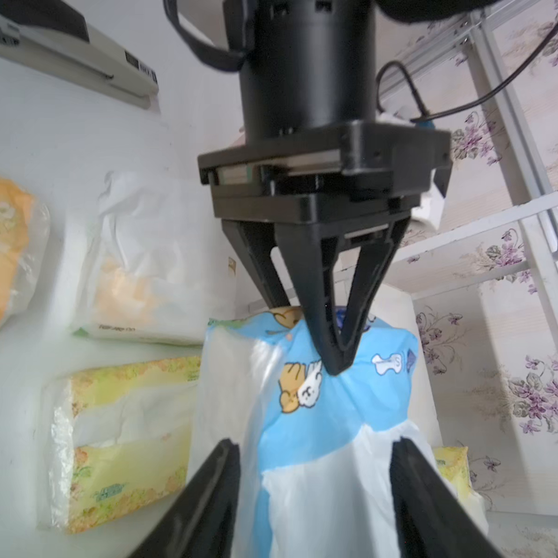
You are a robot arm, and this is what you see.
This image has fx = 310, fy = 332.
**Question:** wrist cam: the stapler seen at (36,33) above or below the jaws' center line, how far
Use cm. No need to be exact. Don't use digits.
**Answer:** Up fourteen centimetres.

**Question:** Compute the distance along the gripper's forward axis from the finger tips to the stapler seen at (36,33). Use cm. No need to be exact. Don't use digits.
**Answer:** Twenty-six centimetres.

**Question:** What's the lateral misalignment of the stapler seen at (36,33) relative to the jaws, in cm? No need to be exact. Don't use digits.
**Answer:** Left twenty-four centimetres.

